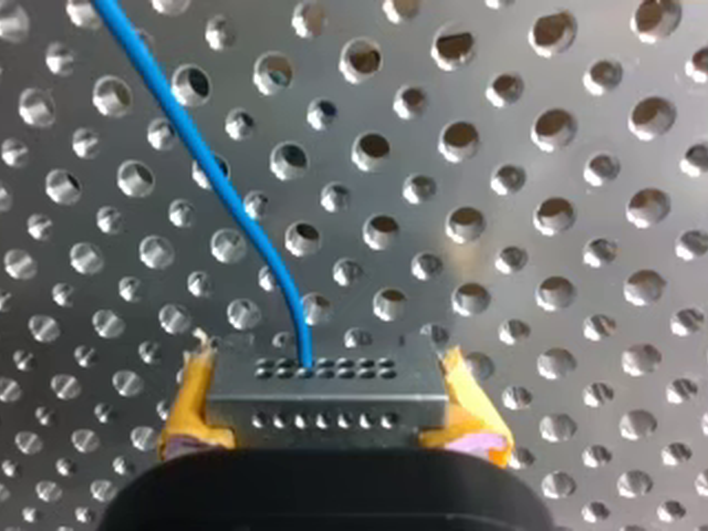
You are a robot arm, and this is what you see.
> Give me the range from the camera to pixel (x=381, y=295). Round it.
about 18 cm
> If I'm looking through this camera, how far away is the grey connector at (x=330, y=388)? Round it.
about 11 cm
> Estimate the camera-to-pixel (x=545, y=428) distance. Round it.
about 19 cm
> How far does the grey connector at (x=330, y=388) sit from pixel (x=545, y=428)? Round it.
about 9 cm
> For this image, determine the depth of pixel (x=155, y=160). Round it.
about 16 cm
